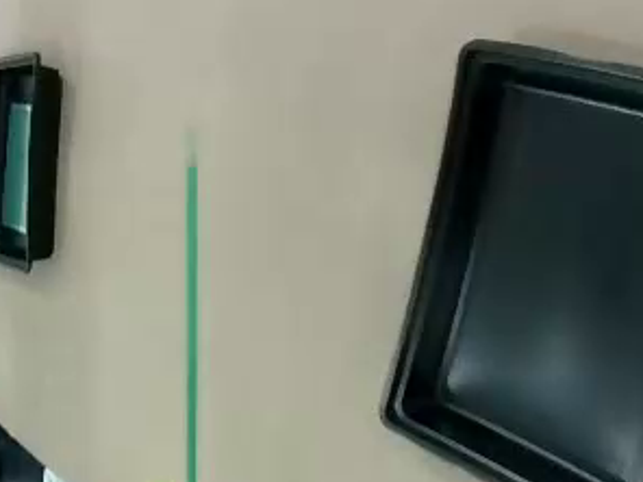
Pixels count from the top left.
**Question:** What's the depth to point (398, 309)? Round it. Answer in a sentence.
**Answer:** The camera sees point (398, 309) at a depth of 41 cm.

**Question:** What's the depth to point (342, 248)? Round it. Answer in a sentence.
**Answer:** The camera sees point (342, 248) at a depth of 44 cm.

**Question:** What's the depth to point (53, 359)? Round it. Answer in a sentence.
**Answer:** The camera sees point (53, 359) at a depth of 65 cm.

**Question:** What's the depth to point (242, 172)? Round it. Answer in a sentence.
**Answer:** The camera sees point (242, 172) at a depth of 49 cm.

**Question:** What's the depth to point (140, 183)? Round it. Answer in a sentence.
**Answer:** The camera sees point (140, 183) at a depth of 56 cm.

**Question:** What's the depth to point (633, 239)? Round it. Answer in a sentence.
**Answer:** The camera sees point (633, 239) at a depth of 33 cm.

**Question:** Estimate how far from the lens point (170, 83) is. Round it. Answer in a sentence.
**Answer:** The estimated depth of point (170, 83) from the camera is 54 cm.

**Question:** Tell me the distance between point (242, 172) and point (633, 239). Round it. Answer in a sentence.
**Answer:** distance from point (242, 172) to point (633, 239) is roughly 25 cm

